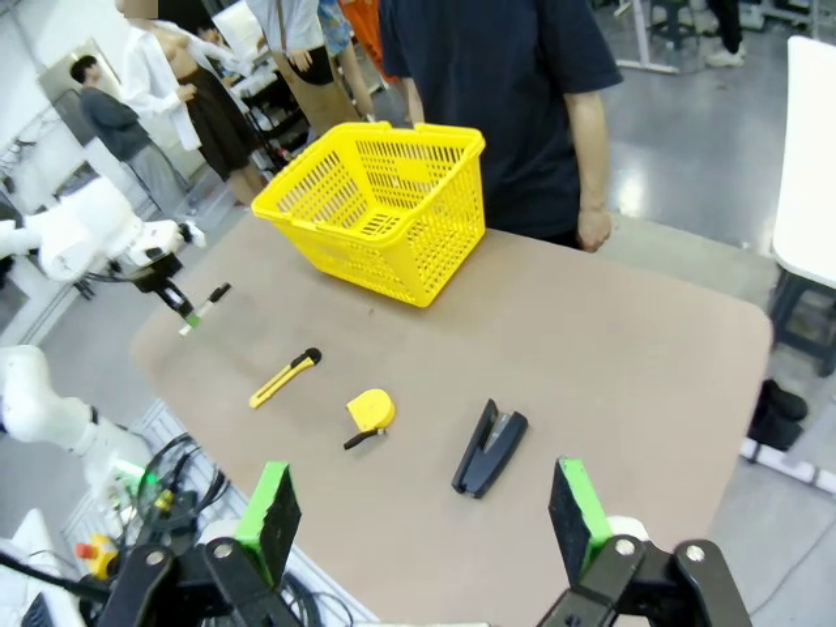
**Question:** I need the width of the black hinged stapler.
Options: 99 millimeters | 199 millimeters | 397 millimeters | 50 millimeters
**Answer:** 50 millimeters

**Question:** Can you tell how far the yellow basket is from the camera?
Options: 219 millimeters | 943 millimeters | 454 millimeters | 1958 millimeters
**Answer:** 943 millimeters

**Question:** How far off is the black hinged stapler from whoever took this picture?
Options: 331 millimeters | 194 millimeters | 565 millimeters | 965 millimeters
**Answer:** 565 millimeters

